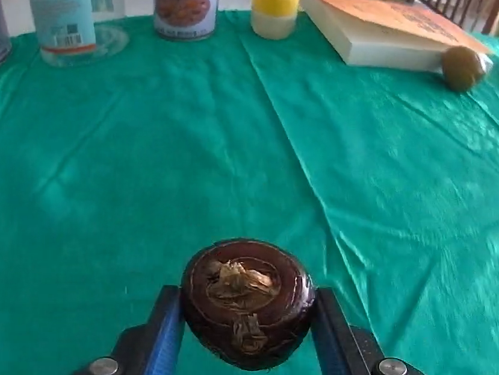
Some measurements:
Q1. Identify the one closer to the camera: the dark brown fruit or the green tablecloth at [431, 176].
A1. the dark brown fruit

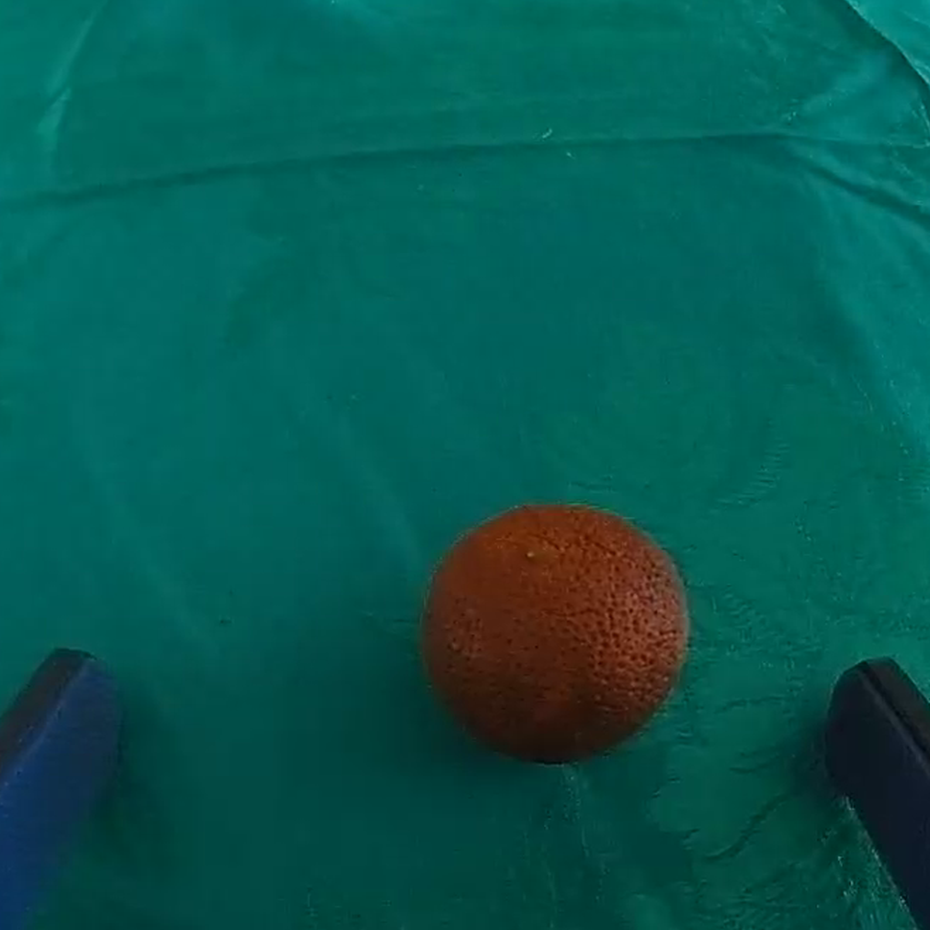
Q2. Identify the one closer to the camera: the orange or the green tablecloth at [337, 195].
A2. the orange

